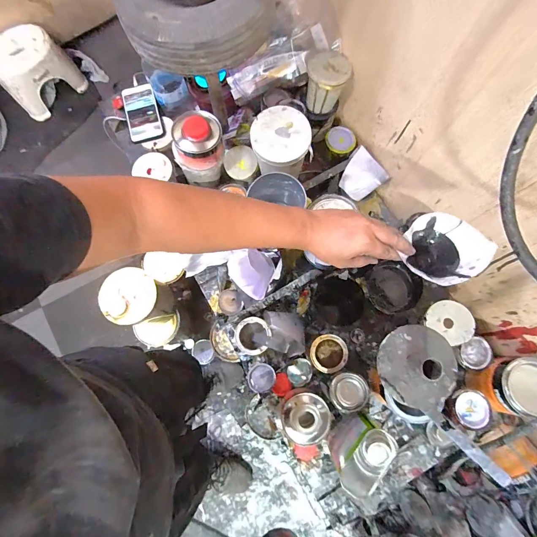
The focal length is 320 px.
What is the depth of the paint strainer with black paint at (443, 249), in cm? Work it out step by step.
Edge pixels: (412, 221), (484, 271)
Real span ≈ 13.7 cm
Apparent span = √((484 - 412)² + (271 - 221)²) = 88 px
Depth = focal length × real span / apparent span = 320 × 13.7 / 88 = 49.8 cm
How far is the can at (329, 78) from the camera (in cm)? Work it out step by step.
Edge pixels: (328, 50), (328, 114)
Real span ≈ 14.2 cm
Apparent span = 114 - 50 = 64 px
Depth = focal length × real span / apparent span = 320 × 14.2 / 64 = 71.0 cm
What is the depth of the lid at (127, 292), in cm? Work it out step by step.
Edge pixels: (97, 296), (157, 296)
Real span ≈ 17.1 cm
Apparent span = 157 - 97 = 60 px
Depth = focal length × real span / apparent span = 320 × 17.1 / 60 = 91.2 cm
